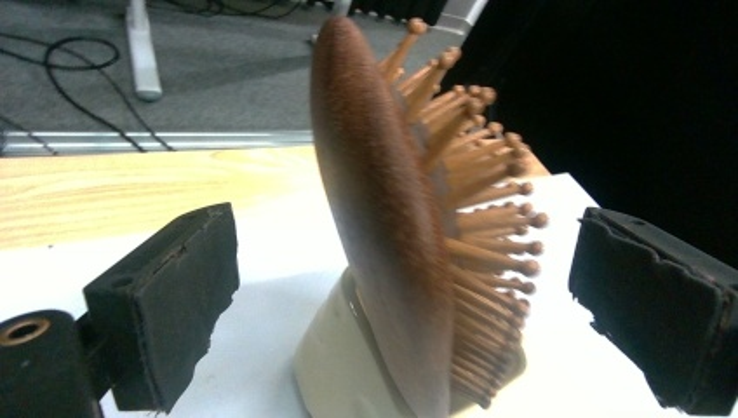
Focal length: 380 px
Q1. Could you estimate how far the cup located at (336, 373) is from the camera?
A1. Approximately 17.9 cm.

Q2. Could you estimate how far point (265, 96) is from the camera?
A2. Approximately 141.6 cm.

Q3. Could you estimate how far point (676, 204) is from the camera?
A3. Approximately 94.2 cm.

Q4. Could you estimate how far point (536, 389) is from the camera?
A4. Approximately 30.2 cm.

